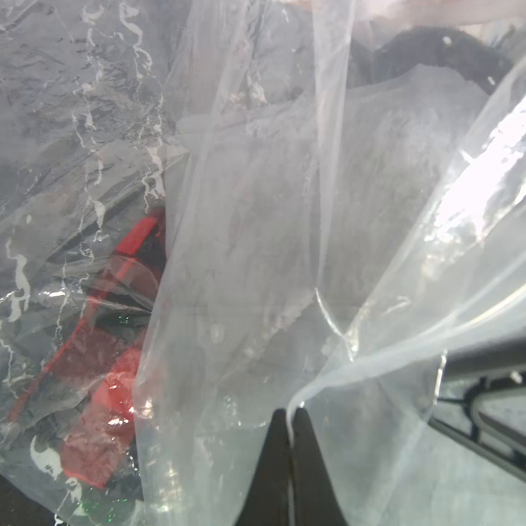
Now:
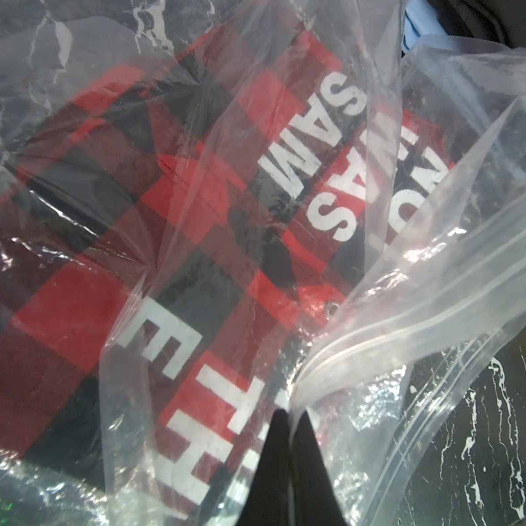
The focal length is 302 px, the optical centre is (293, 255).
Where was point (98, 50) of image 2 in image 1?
[120, 211]
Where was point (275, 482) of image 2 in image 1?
on the gripper
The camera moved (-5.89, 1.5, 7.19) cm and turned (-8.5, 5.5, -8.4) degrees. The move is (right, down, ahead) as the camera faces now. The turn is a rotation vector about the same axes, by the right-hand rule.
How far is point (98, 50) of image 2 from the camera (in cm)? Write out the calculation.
Same point in image 1: (120, 211)
Lens distortion: small, but non-square pixels can throw off triangulation
Depth ≈ 18.7 cm
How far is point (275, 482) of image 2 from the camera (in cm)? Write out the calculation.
Same point in image 1: it moves with the camera, so can't triangulate
Depth ≈ 6.7 cm
